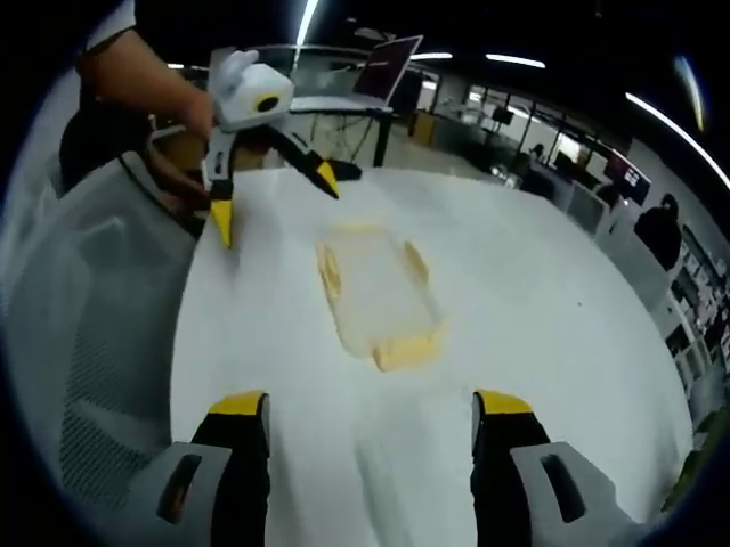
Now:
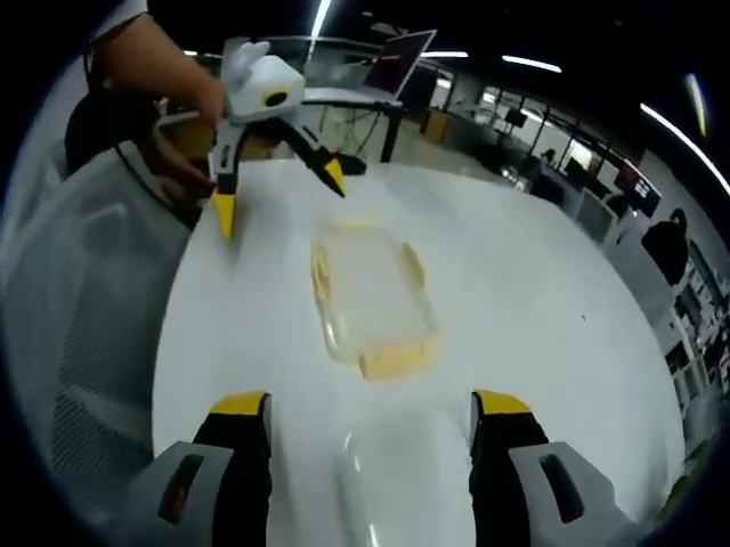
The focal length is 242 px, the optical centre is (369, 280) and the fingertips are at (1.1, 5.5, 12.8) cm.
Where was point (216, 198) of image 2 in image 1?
[214, 207]
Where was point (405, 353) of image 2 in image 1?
[416, 344]
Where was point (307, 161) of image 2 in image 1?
[298, 166]
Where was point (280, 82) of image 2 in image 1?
[270, 87]
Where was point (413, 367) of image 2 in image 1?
[423, 358]
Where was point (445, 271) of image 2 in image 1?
[446, 267]
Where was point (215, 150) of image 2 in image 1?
[208, 157]
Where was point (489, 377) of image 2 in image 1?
[493, 366]
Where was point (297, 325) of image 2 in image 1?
[309, 323]
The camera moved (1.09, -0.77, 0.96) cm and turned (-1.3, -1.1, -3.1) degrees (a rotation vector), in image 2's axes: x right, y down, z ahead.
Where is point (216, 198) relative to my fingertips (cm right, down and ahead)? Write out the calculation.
In image 1: (214, 207)
Lens distortion: too large to triangulate
Depth ~ 19.3 cm
Right of the camera ~ -15.1 cm
Down from the camera ~ -8.0 cm
From the fingertips = (right, down, depth) - fingertips = (-15.1, -8.0, 19.3) - (1.1, 5.5, 12.8) = (-16.2, -13.5, 6.5) cm
Between the fingers? no
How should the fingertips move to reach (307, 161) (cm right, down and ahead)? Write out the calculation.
In image 1: (298, 166)
Lens distortion: too large to triangulate
Depth ~ 24.9 cm
Right of the camera ~ -7.2 cm
Down from the camera ~ -13.8 cm
From the fingertips = (right, down, depth) - fingertips = (-7.2, -13.8, 24.9) - (1.1, 5.5, 12.8) = (-8.3, -19.3, 12.1) cm
Between the fingers? no
